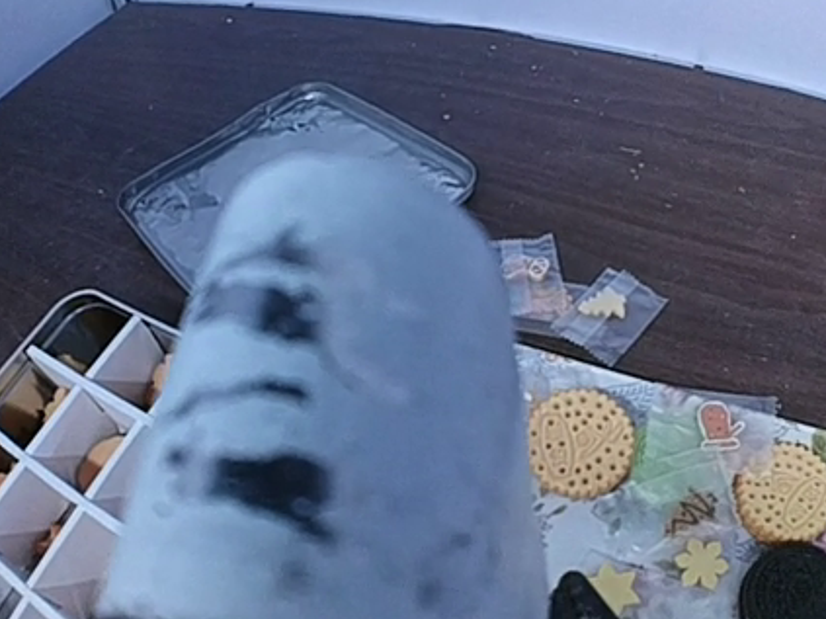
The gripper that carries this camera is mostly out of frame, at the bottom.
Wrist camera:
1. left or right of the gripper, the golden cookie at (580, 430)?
Easy: right.
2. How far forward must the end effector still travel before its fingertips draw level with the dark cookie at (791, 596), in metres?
Approx. 0.07 m.
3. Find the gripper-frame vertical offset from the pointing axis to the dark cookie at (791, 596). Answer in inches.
Go 5 in down.
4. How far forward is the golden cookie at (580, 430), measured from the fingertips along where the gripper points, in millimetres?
153 mm in the pointing direction.
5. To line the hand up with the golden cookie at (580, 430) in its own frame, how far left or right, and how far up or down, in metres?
Move 0.07 m right and 0.09 m down.
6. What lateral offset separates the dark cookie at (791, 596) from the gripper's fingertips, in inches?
I'd say 6 in right.
